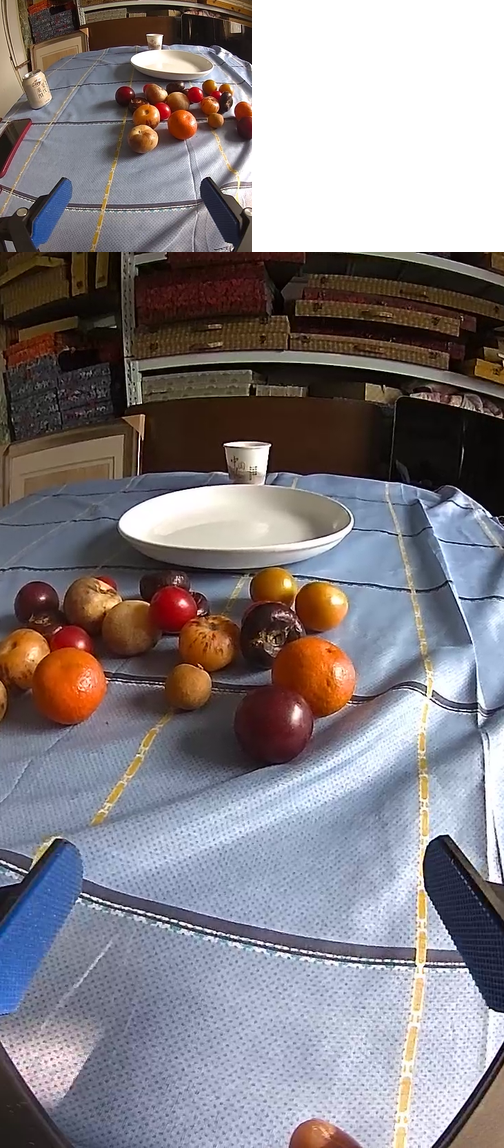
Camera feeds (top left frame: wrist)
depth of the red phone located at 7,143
about 24.9 cm
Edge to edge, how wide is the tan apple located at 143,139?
about 4.1 cm
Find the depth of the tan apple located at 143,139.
about 20.7 cm
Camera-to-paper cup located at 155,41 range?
about 56.9 cm
